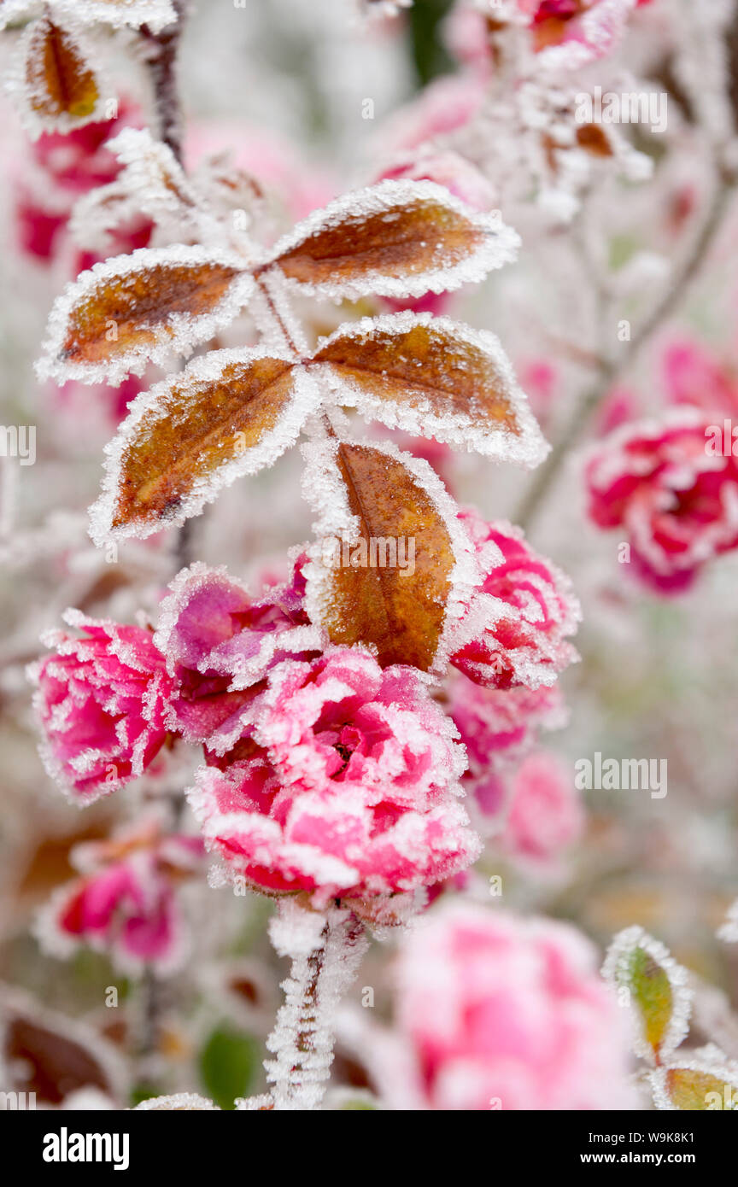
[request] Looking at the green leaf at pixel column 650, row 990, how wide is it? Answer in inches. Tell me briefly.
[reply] 0.4 inches
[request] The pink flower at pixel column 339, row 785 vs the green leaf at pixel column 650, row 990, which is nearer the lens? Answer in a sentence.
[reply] The pink flower is nearer the lens.
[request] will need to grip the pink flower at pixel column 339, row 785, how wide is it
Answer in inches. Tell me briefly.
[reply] Around 1.3 inches across.
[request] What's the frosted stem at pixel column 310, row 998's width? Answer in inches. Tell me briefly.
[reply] Roughly 0.3 inches.
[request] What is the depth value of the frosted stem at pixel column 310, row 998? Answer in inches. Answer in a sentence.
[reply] Its depth is about 7.0 inches.
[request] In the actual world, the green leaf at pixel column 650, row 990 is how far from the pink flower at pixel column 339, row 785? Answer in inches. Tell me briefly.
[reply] Best guess: 2.7 inches.
